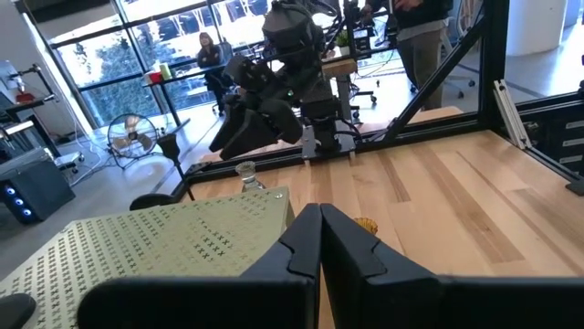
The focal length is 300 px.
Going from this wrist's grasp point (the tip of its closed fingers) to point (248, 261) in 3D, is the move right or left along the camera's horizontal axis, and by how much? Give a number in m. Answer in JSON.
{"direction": "left", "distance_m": 0.052}

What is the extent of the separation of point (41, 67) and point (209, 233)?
519.5 cm

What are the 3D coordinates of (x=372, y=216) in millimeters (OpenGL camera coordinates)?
(134, -82, -501)

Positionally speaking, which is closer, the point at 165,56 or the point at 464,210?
the point at 464,210

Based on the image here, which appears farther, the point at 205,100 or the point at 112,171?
the point at 205,100

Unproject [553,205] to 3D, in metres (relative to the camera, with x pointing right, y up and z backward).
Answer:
(0.379, -0.055, -0.426)

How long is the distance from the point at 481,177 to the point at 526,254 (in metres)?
0.185

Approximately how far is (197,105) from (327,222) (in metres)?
4.667

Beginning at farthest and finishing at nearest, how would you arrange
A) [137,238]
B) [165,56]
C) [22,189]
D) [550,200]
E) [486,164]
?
[165,56]
[22,189]
[486,164]
[550,200]
[137,238]

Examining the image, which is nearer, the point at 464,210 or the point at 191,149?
the point at 464,210

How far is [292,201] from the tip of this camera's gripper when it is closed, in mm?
493

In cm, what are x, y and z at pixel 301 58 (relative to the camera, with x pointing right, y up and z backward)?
(1.2, 16.7, -45.1)

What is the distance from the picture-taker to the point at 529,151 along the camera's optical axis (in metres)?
0.559

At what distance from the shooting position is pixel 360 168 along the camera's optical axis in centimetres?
65.3

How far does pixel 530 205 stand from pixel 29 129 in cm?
449.4

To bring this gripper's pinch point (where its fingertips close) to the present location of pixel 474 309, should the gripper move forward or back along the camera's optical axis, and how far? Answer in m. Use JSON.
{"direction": "back", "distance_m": 0.074}

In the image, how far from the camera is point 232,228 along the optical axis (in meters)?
0.325

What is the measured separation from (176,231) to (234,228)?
7.5 centimetres

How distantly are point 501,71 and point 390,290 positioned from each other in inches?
29.00

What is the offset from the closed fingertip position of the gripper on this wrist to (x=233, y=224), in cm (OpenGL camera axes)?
(-7.8, -4.5, -22.2)

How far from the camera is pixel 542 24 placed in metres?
3.395

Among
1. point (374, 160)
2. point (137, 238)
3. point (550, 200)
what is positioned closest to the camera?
point (137, 238)

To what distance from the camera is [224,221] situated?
34.1 cm

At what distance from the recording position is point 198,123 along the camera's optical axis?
4.347m

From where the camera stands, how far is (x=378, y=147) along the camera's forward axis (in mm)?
709

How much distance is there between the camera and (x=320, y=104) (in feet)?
2.204

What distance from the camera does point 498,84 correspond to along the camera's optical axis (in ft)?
2.022
